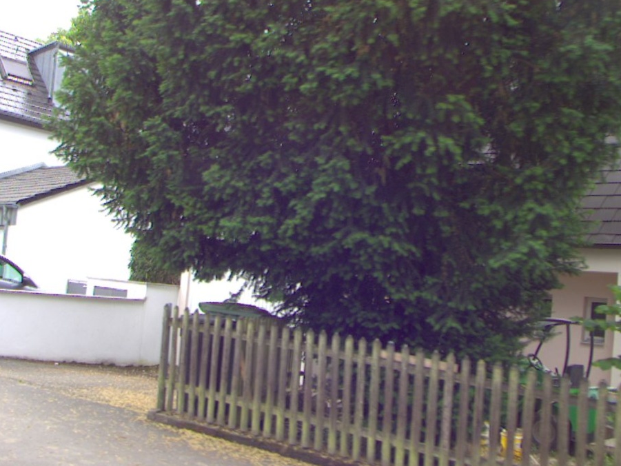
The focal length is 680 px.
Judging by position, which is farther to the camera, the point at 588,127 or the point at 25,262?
the point at 25,262

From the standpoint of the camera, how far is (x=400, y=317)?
6.93 m

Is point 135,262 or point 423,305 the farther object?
point 135,262

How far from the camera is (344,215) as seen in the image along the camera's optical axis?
5.49 meters

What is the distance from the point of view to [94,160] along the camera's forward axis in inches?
238

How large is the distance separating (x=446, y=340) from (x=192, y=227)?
9.28 ft

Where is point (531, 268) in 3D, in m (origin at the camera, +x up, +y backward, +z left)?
(-0.27, -5.34, -1.70)

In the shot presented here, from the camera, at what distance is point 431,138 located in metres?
4.86

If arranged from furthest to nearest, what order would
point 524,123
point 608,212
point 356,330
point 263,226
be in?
point 608,212, point 356,330, point 263,226, point 524,123

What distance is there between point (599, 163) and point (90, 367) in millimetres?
8738

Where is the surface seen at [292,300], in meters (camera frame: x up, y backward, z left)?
(-0.75, -7.87, 0.21)

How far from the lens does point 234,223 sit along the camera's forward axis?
562cm

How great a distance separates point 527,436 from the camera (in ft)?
31.3

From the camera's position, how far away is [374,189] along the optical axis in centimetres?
581

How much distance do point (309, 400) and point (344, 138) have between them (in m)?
6.90

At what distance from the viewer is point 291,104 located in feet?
18.2

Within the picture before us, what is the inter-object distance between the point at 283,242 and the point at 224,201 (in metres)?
0.62

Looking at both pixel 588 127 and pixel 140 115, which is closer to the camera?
pixel 588 127

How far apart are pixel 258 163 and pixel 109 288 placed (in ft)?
28.3

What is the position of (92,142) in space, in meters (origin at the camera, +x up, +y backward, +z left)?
(0.78, -6.03, 1.95)

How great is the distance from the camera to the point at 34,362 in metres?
10.0

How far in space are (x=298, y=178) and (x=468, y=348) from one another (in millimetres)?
2633

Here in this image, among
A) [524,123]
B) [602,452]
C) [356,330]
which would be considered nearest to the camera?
[524,123]
